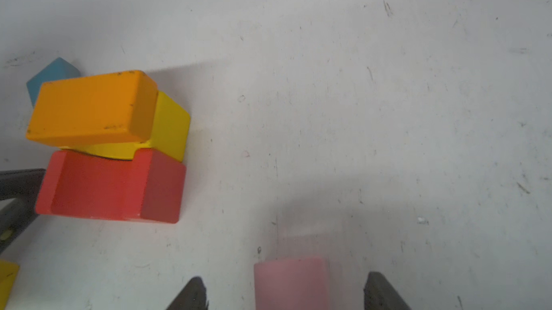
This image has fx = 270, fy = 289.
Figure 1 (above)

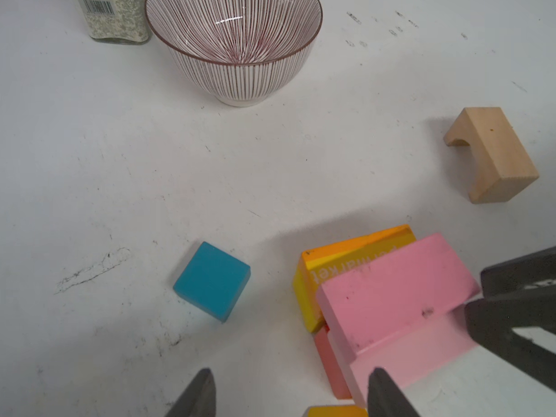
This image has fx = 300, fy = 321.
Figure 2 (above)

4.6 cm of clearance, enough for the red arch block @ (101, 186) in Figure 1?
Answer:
yes
